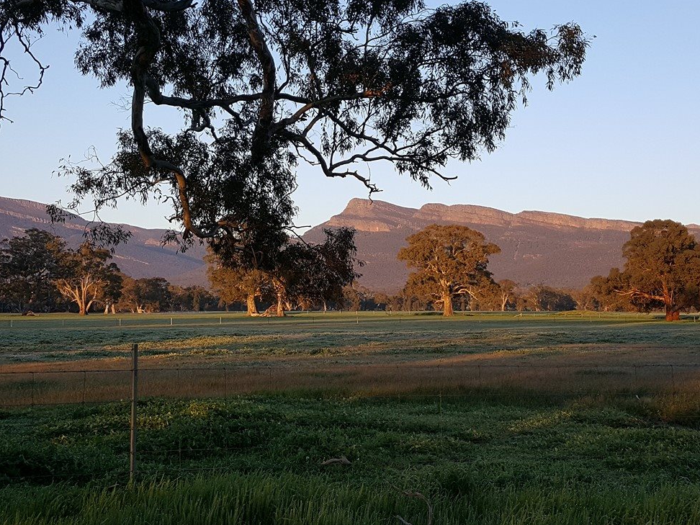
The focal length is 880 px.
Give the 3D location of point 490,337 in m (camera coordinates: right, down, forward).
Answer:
(9.13, 4.80, 57.11)

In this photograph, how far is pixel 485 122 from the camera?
16.6m

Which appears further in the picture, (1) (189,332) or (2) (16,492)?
(1) (189,332)

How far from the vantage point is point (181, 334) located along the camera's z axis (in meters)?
63.0

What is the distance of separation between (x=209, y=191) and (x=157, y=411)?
418 cm

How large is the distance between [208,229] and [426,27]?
558cm

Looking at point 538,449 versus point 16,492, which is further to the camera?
point 538,449

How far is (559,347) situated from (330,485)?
117ft

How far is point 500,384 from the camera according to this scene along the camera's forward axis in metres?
25.0

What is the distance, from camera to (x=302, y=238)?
56.1ft

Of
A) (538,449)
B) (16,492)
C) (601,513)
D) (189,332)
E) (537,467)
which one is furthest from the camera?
(189,332)

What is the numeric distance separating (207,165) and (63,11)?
3.90m

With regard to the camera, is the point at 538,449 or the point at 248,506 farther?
the point at 538,449

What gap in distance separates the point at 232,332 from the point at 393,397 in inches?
1725

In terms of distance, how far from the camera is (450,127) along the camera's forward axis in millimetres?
16518

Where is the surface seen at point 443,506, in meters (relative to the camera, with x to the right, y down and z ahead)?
(0.93, 2.41, 8.88)

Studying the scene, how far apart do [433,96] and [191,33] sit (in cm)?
500

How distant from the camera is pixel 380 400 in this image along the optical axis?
22570 millimetres

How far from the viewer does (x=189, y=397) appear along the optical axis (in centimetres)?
2049

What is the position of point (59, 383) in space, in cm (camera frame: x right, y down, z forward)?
(-831, 344, 2601)

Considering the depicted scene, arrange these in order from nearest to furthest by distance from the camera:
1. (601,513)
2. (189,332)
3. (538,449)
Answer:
(601,513)
(538,449)
(189,332)

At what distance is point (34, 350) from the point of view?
4455 cm

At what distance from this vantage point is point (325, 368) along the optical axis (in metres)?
32.1
